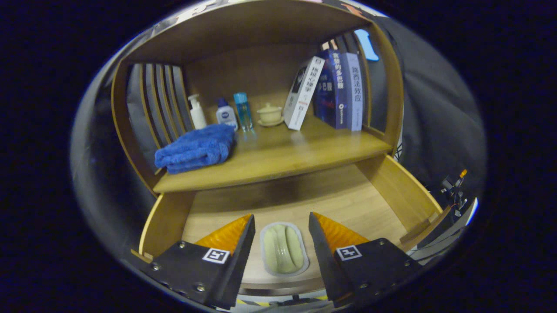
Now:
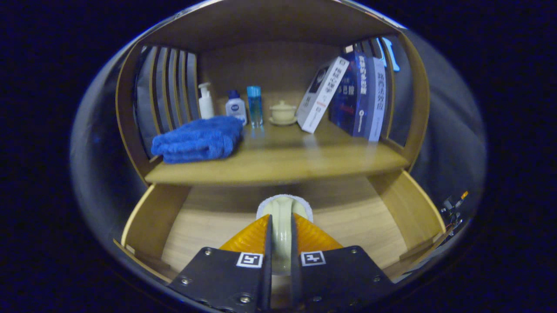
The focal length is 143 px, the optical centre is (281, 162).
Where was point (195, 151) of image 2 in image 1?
[195, 160]
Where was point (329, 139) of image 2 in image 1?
[315, 134]
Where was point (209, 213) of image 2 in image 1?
[215, 214]
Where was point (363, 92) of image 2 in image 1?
[340, 87]
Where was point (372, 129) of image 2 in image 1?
[353, 120]
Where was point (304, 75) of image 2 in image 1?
[286, 76]
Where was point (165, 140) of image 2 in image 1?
[166, 153]
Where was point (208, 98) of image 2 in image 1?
[198, 109]
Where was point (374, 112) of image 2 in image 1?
[353, 104]
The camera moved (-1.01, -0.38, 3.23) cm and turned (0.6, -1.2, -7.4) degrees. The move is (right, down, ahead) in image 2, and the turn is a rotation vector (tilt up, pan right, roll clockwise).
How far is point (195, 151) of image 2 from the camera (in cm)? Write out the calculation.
Same point in image 1: (195, 160)
Lens distortion: too large to triangulate
Depth ≈ 21.9 cm
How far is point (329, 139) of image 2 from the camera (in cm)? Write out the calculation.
Same point in image 1: (315, 134)
Lens distortion: too large to triangulate
Depth ≈ 30.8 cm
